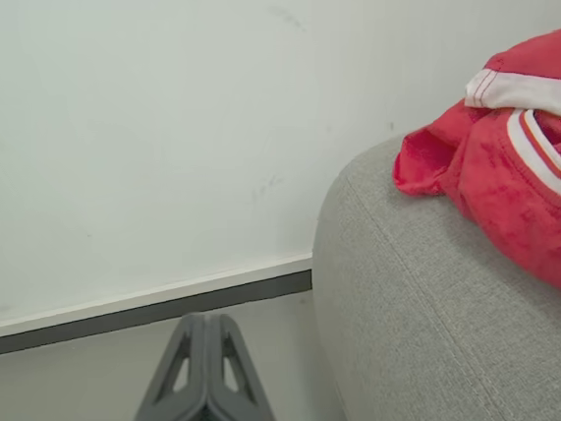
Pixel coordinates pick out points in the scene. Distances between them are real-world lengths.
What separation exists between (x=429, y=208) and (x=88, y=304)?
0.627 meters

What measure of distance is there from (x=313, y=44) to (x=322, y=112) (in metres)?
0.088

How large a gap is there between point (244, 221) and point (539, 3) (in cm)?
47.5

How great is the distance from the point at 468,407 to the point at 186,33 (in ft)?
1.805

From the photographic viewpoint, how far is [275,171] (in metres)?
0.735

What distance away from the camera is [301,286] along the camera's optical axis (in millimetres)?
828

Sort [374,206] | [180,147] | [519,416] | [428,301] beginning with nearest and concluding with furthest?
[519,416] → [428,301] → [374,206] → [180,147]

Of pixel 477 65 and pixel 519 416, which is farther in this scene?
pixel 477 65

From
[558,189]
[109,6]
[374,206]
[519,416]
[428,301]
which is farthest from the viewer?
[109,6]

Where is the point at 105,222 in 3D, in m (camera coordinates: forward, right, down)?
(0.725, -0.273, 0.016)

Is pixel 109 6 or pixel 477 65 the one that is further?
pixel 477 65

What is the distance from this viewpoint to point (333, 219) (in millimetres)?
456

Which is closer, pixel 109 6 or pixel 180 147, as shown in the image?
pixel 109 6

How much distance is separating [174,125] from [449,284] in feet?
1.590

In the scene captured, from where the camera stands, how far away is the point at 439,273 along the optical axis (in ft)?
1.020

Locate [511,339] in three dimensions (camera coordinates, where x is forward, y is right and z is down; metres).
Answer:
(0.250, 0.116, 0.065)

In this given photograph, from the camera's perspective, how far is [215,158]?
71.2 centimetres

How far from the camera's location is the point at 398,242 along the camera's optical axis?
0.356 metres

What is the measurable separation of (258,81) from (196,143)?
11.8 centimetres

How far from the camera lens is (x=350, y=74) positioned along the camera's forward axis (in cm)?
69.3

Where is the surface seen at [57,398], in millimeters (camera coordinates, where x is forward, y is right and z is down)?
(689, -356, 296)

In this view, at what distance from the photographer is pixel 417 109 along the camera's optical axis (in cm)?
73.0

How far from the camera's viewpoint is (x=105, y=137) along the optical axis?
670 millimetres
